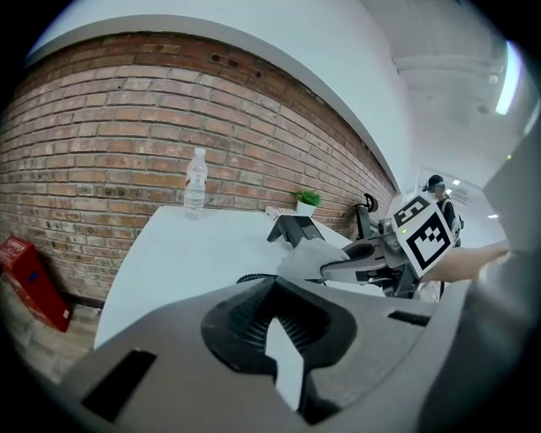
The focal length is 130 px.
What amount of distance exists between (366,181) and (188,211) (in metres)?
1.49

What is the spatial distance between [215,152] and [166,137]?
0.20 m

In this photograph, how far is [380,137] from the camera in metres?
0.75

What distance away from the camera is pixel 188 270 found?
206 mm

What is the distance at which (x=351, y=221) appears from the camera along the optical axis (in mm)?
1236

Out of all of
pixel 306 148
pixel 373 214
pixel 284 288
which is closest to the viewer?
pixel 284 288

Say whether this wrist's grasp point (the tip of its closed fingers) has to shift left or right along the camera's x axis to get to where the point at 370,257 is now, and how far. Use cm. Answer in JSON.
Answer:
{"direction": "right", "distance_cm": 13.5}

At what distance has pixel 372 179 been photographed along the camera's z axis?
118.0 centimetres

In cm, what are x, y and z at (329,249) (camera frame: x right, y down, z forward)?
(10.0, 5.8, 20.8)

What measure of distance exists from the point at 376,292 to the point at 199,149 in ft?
2.15

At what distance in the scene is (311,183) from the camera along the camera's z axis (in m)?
0.75

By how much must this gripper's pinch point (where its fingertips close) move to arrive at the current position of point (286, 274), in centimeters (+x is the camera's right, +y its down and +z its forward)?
(2.0, 5.5, 11.3)

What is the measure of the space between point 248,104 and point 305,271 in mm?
620

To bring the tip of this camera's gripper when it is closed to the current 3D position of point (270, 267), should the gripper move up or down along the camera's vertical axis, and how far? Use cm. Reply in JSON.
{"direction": "down", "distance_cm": 6.8}

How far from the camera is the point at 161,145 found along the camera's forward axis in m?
0.34

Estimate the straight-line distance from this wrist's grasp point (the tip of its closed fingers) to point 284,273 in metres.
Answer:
0.13

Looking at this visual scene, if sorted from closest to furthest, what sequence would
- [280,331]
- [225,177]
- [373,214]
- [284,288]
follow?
[284,288], [280,331], [225,177], [373,214]

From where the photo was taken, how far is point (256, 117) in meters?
0.46

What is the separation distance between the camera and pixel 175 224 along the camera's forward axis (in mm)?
331

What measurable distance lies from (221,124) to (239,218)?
384mm

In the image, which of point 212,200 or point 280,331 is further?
point 212,200

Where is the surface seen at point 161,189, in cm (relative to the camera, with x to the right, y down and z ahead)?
(-42.3, -10.4, 39.7)

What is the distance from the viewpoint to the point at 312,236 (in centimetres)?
33.2

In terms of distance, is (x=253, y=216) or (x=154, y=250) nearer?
(x=154, y=250)

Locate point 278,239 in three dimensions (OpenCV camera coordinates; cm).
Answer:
(2.3, 8.1, 42.5)

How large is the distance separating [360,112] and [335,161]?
0.36 meters

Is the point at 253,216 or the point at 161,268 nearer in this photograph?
the point at 161,268
